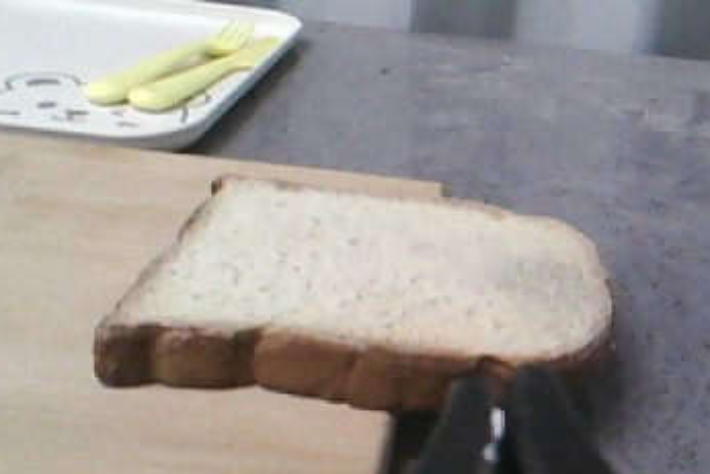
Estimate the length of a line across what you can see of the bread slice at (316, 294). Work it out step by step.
True size ≈ 13.6 cm
Edges: (137, 278), (609, 321)
Size in pixels = √((609 - 137)² + (321 - 278)²) = 474 px
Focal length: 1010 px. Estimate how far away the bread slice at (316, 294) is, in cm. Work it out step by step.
Distance = focal length × true size / size in pixels = 1010 × 13.6 / 474 = 29.0 cm
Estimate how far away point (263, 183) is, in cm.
35.5
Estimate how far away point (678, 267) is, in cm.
40.8
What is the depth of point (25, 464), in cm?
23.5
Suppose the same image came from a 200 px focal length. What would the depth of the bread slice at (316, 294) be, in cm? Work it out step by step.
Distance = focal length × true size / size in pixels = 200 × 13.6 / 474 = 5.7 cm
